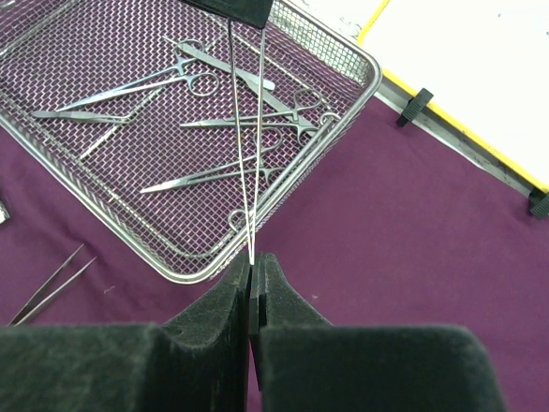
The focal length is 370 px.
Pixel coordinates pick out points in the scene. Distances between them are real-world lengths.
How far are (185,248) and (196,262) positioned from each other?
1.6 cm

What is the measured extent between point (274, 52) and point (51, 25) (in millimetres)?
240

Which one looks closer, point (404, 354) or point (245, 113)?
point (404, 354)

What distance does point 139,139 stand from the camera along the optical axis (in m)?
0.353

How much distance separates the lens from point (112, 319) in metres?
0.301

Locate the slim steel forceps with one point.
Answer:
[251,227]

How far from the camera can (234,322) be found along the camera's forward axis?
82 mm

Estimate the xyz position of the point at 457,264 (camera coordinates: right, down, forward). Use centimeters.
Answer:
(16.6, 5.3, 33.3)

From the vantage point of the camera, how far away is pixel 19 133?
0.918 ft

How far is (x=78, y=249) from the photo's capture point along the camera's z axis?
1.043 feet

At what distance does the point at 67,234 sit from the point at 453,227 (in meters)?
0.351

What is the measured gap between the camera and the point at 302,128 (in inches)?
14.04

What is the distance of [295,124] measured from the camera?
1.174 ft

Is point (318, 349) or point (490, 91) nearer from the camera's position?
point (318, 349)

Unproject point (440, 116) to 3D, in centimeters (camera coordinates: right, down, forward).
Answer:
(15.9, -8.6, 35.5)

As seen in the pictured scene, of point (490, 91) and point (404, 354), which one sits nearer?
point (404, 354)

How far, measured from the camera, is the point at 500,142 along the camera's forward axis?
13.50 inches

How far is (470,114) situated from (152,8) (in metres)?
0.348
